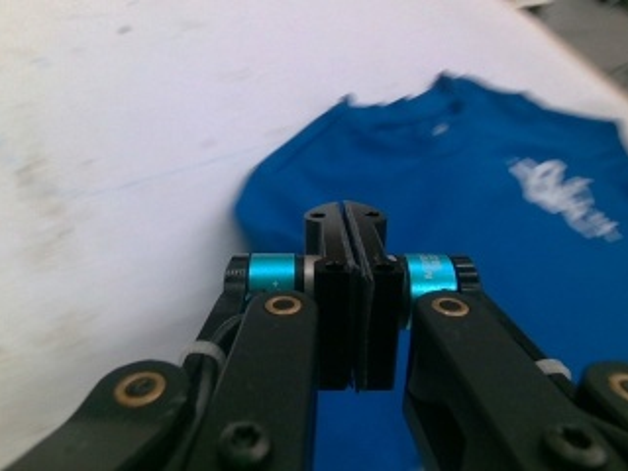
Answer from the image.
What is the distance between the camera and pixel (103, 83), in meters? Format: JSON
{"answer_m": 0.226}
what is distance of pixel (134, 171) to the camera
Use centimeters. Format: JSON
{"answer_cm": 20.1}
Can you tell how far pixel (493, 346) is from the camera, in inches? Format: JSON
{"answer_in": 2.5}
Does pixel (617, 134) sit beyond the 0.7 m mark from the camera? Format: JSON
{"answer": false}
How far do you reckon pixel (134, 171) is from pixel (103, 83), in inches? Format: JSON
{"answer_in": 2.5}
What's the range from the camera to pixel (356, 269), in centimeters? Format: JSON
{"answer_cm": 8.9}
